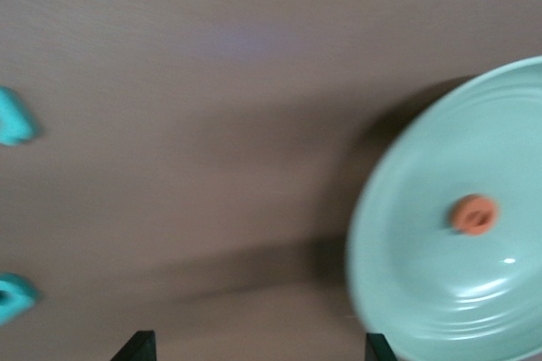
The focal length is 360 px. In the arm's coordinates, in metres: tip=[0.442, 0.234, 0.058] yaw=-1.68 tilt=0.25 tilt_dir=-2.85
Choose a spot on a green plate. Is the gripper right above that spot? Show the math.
Green plate: pixel (507, 302)
Where the gripper would land: (258, 270)
Error right in the picture ~ 0.173 m
Error up in the picture ~ -0.033 m
Picture right, in the arm's axes = (cos(yaw), sin(yaw)) = (cos(-1.68), sin(-1.68)) = (-0.109, -0.994)
Picture up, in the arm's axes = (-sin(yaw), cos(yaw)) = (0.994, -0.109)
Move = error right * picture right + error up * picture up = 0.173 * (-0.109, -0.994) + (-0.033) * (0.994, -0.109) = (-0.052, -0.168) m
Goal = tip + move = (0.442, 0.234) + (-0.052, -0.168) = (0.390, 0.066) m
Distance to move = sqrt((-0.052)**2 + (-0.168)**2) = 0.176 m
Lined up (within 0.02 m)? 0.176 >= 0.02, so no
